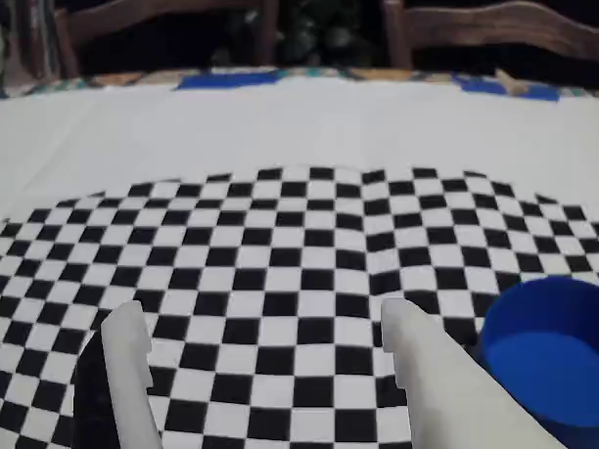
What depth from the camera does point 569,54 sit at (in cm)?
61.9

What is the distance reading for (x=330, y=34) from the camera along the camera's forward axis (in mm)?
1005

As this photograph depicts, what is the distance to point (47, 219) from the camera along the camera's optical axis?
37.9 centimetres

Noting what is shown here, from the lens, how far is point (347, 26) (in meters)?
1.000

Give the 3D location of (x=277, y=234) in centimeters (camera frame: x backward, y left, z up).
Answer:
(-35.6, 1.5, -0.6)

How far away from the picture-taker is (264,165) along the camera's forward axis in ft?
1.418

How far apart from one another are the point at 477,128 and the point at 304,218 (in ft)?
0.729

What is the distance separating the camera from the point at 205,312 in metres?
0.300

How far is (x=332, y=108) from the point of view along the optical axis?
20.57 inches

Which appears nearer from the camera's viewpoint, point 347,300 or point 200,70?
point 347,300

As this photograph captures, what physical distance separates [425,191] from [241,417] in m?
0.227

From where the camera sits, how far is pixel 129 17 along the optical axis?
29.81 inches

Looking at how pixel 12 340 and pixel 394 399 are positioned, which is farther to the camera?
pixel 12 340

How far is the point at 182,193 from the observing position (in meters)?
0.405

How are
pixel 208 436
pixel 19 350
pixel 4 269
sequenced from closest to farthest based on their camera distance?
pixel 208 436, pixel 19 350, pixel 4 269

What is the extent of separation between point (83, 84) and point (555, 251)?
586mm

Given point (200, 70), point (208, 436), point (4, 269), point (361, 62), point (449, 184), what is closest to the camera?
point (208, 436)

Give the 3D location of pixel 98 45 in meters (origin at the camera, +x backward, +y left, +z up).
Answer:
(-0.757, 0.329, 0.286)

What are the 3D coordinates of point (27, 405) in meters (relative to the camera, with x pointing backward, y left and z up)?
(-0.237, 0.151, -0.098)

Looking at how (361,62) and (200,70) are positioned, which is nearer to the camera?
(200,70)

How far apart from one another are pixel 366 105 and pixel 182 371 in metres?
0.354

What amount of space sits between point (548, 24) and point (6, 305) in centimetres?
68.9

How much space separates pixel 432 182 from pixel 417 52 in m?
0.325
